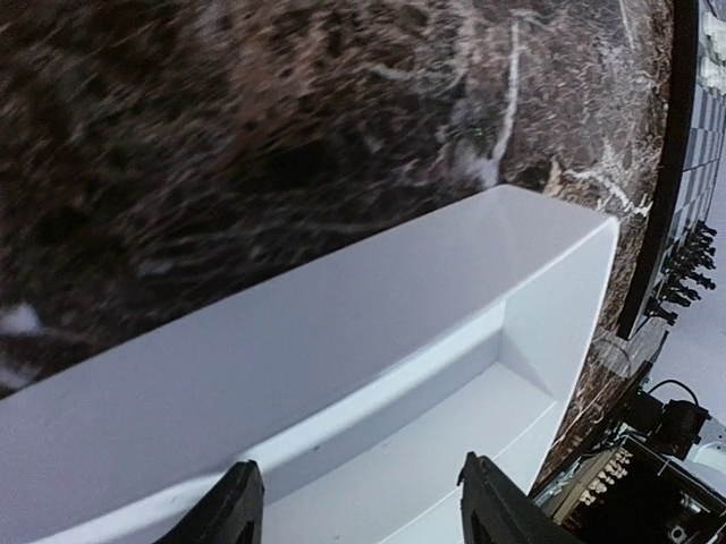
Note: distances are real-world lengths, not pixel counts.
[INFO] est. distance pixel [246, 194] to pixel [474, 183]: 65 millimetres
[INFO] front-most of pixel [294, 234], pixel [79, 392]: Pixel [79, 392]
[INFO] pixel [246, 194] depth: 72 millimetres
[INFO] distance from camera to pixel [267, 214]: 76 millimetres
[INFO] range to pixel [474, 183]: 105 millimetres
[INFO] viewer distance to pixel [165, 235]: 66 millimetres
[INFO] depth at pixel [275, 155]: 72 millimetres
